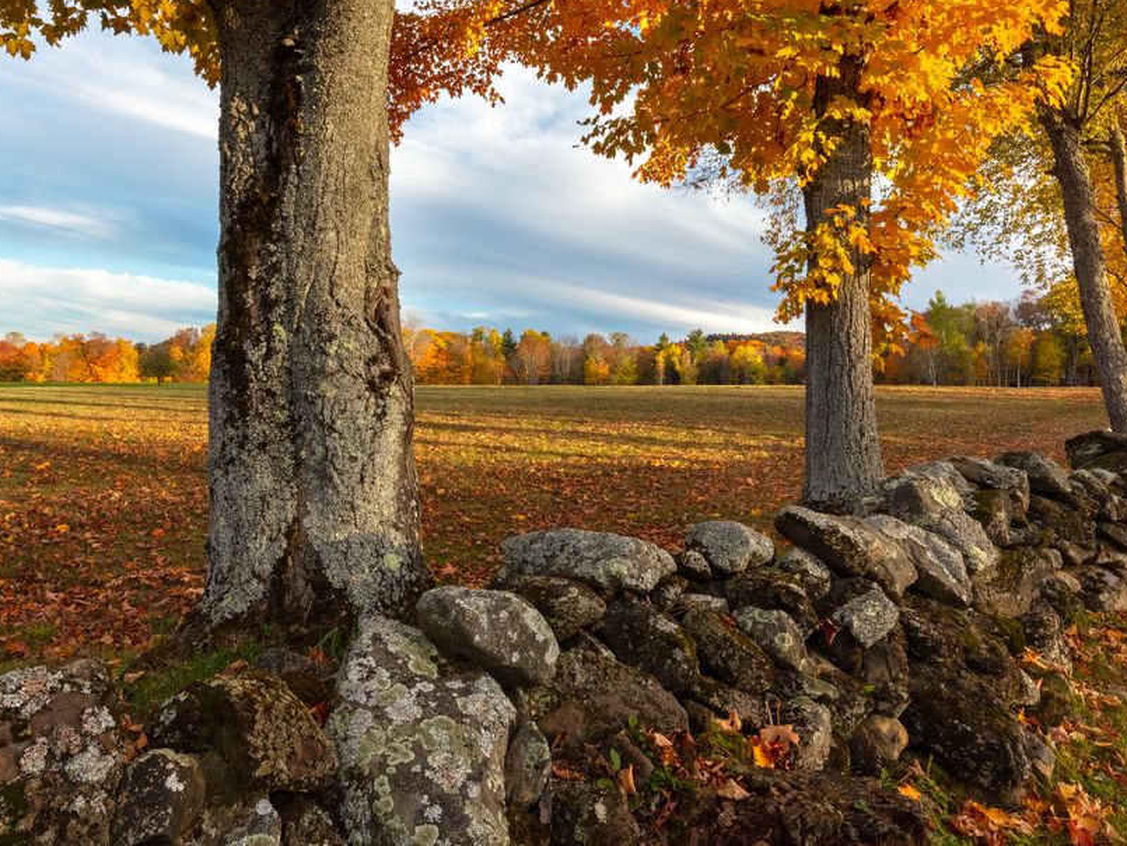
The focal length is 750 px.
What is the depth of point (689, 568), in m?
4.914
